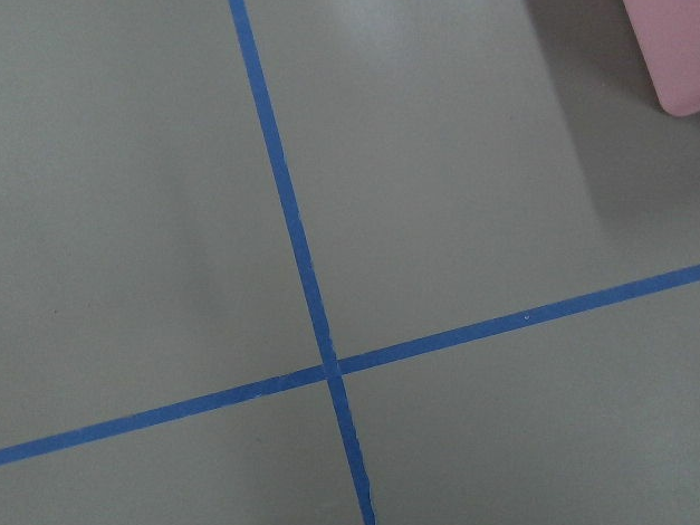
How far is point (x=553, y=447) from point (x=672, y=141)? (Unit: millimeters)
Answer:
It's about 216 millimeters.
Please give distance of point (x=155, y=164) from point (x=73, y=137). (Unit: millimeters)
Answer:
About 59 millimeters, straight-line.
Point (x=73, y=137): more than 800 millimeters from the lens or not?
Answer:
no
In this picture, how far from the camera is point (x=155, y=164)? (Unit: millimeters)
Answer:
Around 345 millimeters.
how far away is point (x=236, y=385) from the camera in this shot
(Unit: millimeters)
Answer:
About 335 millimeters from the camera.
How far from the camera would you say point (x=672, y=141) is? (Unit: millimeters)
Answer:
About 342 millimeters.
